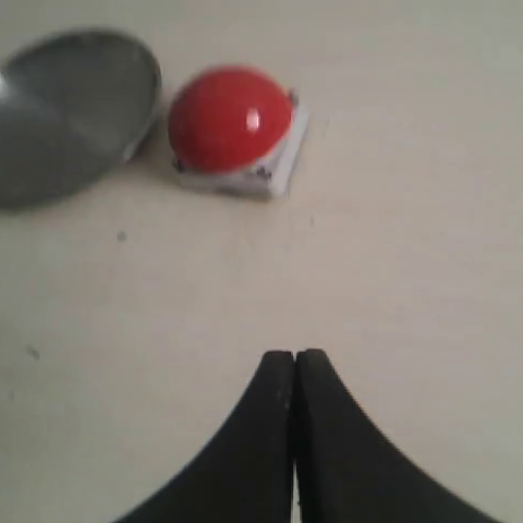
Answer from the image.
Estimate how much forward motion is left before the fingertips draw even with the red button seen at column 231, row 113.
Approximately 10.2 inches
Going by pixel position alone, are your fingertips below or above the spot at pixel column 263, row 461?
Above
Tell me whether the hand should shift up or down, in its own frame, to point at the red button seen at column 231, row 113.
Up
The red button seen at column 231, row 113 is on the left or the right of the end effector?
Left
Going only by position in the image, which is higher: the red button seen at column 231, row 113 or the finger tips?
The red button seen at column 231, row 113
